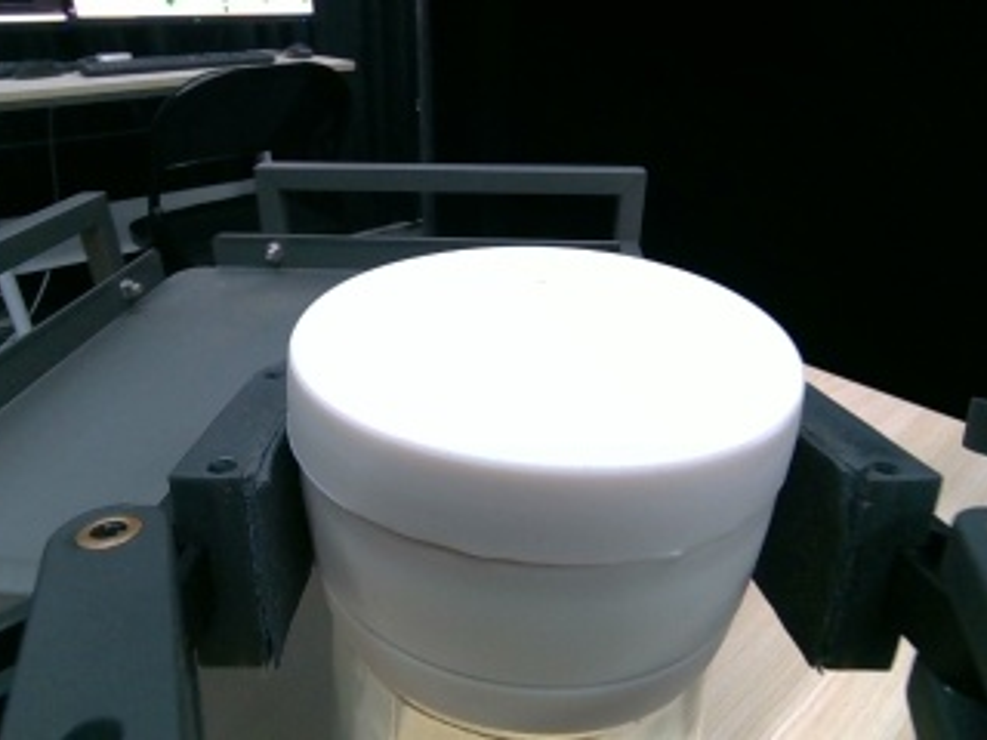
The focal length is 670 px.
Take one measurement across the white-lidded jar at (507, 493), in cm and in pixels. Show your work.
Real span ~ 4.8 cm
Edges: (306, 493), (775, 493)
Apparent span = 775 - 306 = 469 px
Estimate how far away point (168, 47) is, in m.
1.912
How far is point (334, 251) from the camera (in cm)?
37.2
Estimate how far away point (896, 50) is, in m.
0.787
